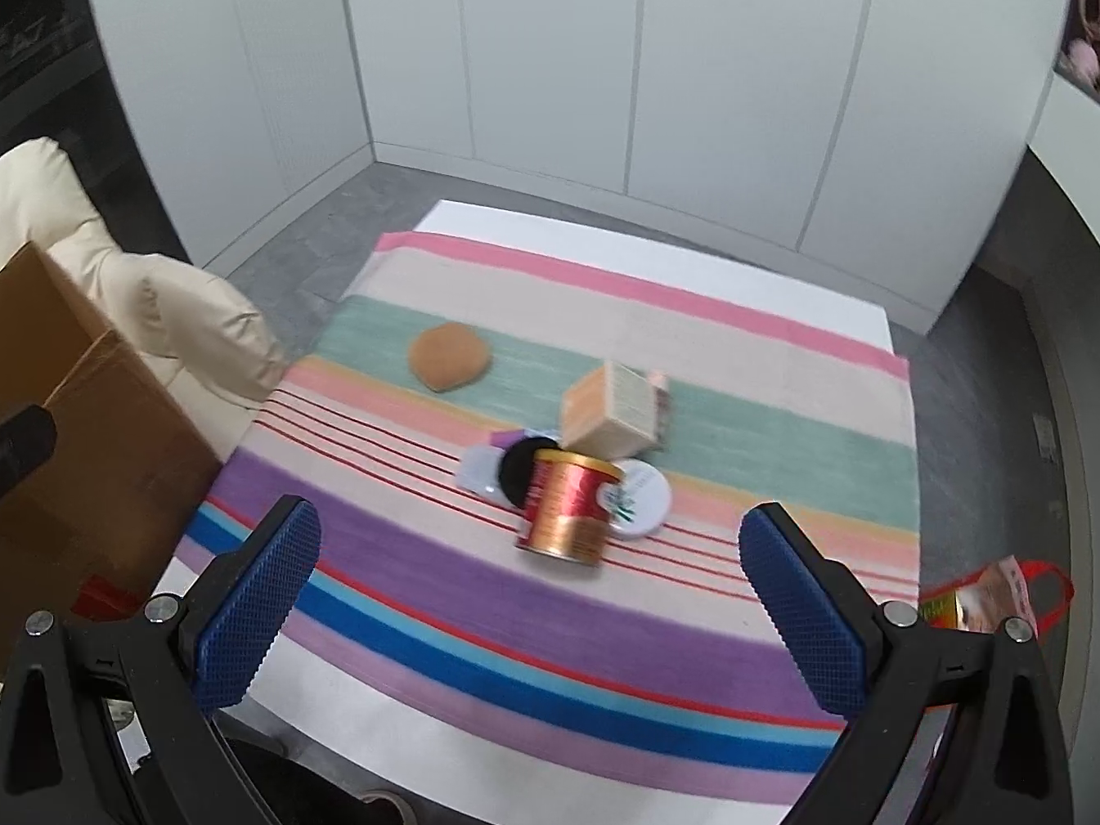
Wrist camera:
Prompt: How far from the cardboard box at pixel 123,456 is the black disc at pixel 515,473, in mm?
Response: They're about 281 millimetres apart.

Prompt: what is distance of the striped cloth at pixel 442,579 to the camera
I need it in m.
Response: Approximately 0.307 metres.

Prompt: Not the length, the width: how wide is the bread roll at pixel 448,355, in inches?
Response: That'd be about 2.7 inches.

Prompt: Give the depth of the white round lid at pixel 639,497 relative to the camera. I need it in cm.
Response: It's 32.5 centimetres away.

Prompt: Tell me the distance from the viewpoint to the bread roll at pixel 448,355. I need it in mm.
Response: I'd estimate 415 millimetres.

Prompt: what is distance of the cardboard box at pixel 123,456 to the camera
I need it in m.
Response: Somewhere near 0.263 metres.

